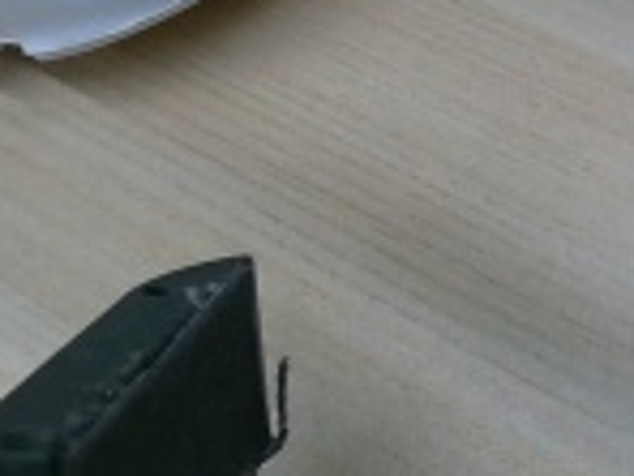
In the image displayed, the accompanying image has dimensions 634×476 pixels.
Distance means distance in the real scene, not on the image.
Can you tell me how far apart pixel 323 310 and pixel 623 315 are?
49 mm

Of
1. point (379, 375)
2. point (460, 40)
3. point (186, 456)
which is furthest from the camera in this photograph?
point (460, 40)

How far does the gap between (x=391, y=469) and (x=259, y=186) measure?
0.059m

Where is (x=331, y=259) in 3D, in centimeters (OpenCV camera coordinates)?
(0.3, 0.4, 16.1)

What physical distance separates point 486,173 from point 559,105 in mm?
20

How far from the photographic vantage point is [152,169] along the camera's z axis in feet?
0.592

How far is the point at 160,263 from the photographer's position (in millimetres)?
169

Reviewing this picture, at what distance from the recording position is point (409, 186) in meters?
0.164

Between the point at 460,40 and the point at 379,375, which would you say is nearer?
the point at 379,375

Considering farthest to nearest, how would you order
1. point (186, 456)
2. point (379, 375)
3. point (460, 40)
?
point (460, 40) → point (379, 375) → point (186, 456)

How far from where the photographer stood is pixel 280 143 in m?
0.176

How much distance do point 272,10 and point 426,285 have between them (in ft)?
0.236

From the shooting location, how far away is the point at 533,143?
163mm

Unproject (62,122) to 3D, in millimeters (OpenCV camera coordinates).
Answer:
(-46, -22, 191)

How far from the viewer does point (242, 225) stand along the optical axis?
0.555 feet

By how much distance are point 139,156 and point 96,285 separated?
0.087 ft

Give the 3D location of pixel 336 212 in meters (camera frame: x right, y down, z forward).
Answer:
(0.004, -0.004, 0.165)

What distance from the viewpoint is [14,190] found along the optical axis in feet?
0.607

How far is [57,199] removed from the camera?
0.595 ft

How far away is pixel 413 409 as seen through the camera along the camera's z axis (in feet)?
0.468

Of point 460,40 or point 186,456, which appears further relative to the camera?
point 460,40
